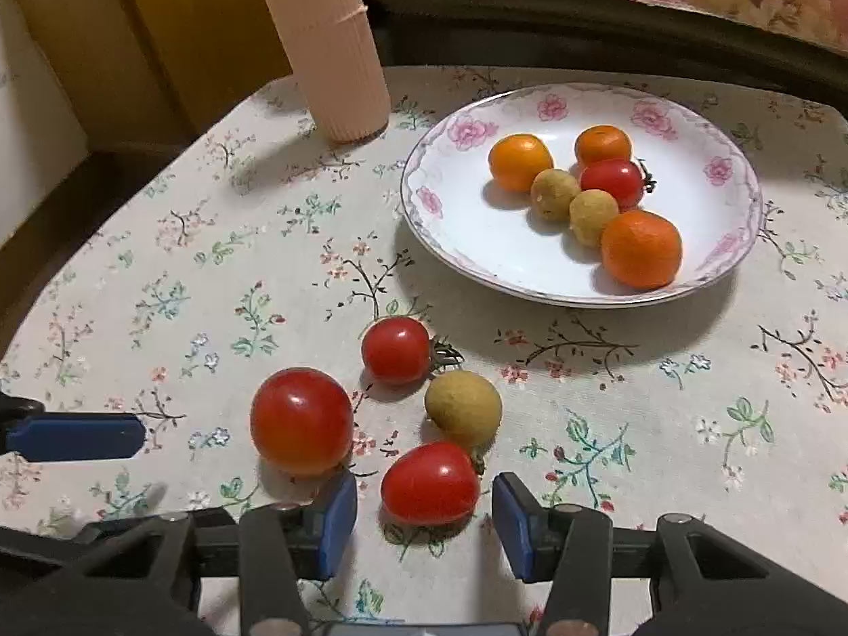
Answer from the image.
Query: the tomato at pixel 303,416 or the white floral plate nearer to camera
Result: the tomato
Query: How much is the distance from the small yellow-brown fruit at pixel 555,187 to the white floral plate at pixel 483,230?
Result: about 1.7 inches
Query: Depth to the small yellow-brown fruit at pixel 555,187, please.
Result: about 9.0 inches
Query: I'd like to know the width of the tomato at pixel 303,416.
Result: about 1.5 inches
